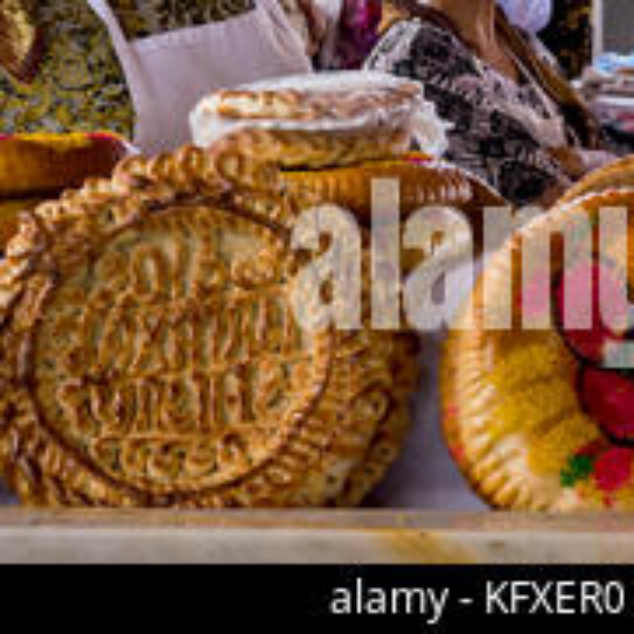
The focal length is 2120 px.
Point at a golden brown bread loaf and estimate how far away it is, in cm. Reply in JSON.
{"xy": [180, 352], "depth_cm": 159.2}
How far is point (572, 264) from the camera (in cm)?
155.5
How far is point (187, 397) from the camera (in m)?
1.59
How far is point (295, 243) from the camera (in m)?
1.58
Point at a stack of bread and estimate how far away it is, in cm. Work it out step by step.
Pixel: (345, 141)
Edge pixels: (201, 103), (502, 201)
Size in the image = sqrt((502 - 201)^2 + (201 - 103)^2) = 317 px
Real size ≈ 25.7 cm
Depth = focal length * real size / size in the image = 2120 * 25.7 / 317 = 171.9 cm
